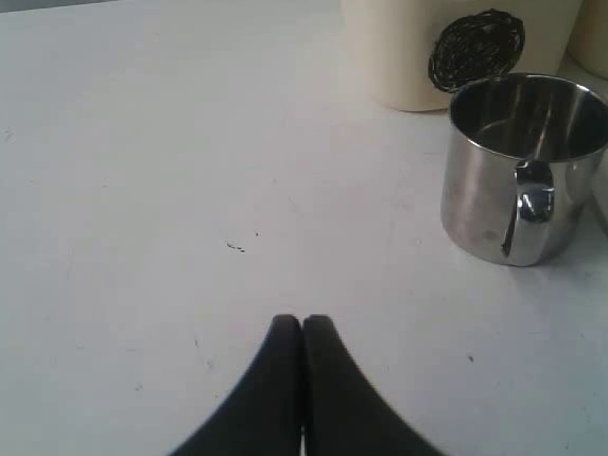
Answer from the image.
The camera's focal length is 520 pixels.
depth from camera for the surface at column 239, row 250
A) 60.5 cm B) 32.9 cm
B
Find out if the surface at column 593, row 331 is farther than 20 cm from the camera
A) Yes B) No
A
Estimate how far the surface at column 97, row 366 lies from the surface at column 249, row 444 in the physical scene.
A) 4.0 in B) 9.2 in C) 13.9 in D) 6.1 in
B
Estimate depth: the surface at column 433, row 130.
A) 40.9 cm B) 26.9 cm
A
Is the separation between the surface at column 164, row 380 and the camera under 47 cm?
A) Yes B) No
A
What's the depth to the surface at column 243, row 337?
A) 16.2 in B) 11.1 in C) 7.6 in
B
